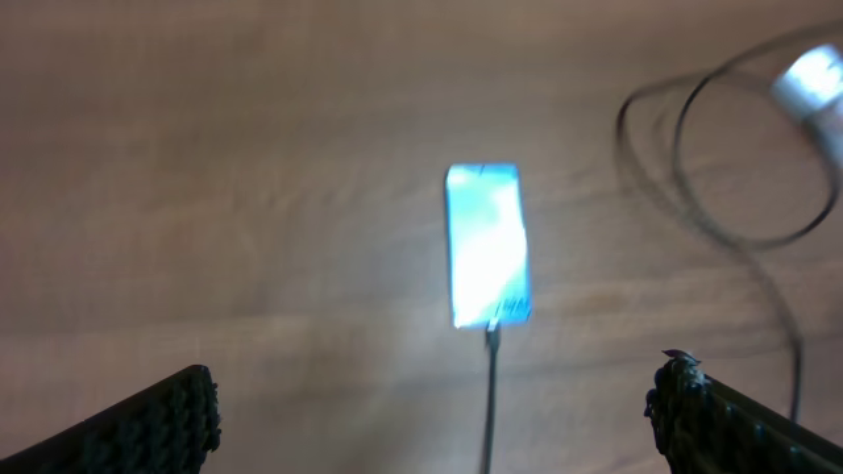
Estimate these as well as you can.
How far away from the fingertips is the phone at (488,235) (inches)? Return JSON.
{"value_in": 13.5}
